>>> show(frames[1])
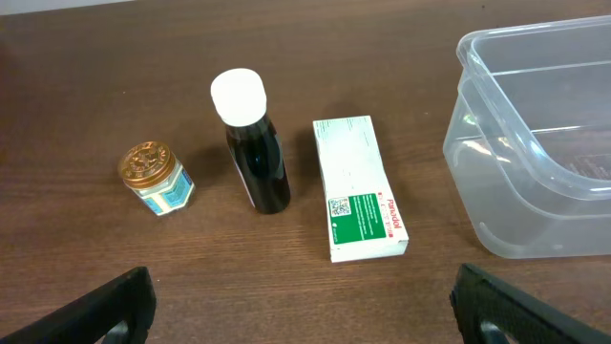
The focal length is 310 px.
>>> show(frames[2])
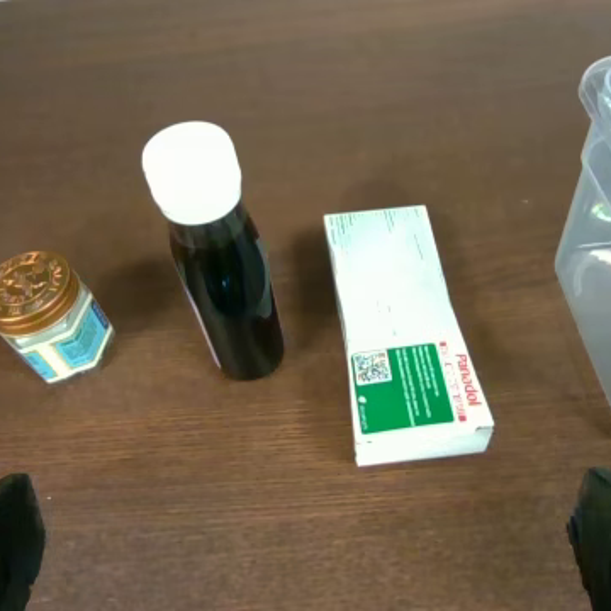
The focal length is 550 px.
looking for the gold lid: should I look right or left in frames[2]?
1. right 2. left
2.
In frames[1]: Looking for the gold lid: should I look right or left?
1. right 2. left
2.
